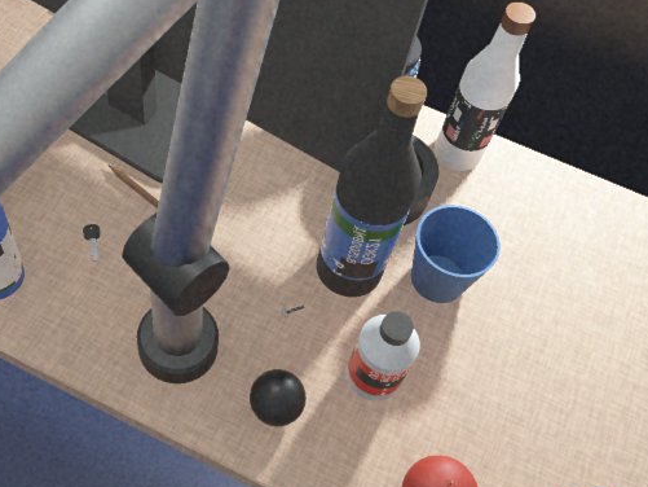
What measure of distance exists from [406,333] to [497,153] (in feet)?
1.22

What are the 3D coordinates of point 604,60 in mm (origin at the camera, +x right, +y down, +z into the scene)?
(371, -243, 1147)

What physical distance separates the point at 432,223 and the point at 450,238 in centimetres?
4.0

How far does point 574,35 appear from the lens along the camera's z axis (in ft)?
3.72

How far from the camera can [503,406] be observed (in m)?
0.90

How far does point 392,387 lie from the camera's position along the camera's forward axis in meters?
0.85

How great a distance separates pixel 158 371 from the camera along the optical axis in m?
0.83

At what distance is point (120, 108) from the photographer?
100.8cm

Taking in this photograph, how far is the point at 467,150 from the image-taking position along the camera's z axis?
1.01 metres

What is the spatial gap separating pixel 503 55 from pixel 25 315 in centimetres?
57.7

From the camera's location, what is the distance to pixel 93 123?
3.278 ft

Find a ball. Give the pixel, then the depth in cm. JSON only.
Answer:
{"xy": [277, 398], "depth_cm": 80.6}

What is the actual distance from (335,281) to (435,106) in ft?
1.70

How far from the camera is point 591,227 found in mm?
1032

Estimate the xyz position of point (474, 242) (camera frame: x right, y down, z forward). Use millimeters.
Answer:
(164, -1, 937)

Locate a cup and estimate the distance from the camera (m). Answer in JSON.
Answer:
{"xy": [453, 250], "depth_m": 0.964}
